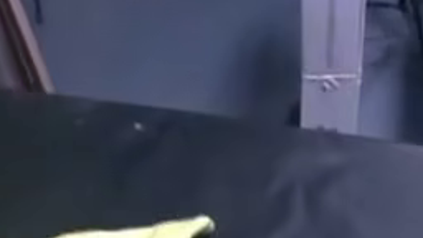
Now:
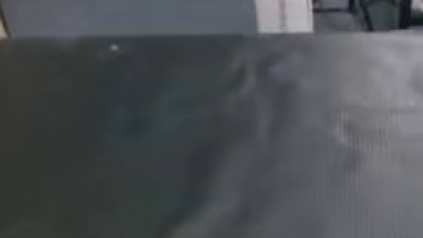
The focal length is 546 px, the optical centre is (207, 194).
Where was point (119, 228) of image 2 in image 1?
out of view
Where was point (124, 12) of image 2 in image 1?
out of view
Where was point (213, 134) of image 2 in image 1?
out of view
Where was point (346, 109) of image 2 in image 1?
out of view
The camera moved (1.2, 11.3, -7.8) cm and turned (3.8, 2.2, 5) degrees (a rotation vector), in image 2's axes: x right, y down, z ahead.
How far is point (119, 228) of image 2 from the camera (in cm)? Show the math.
In image 1: out of view, so can't triangulate
Depth by eye ≈ 30.4 cm
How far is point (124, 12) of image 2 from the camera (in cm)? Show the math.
In image 1: out of view, so can't triangulate
Depth by eye ≈ 282.9 cm
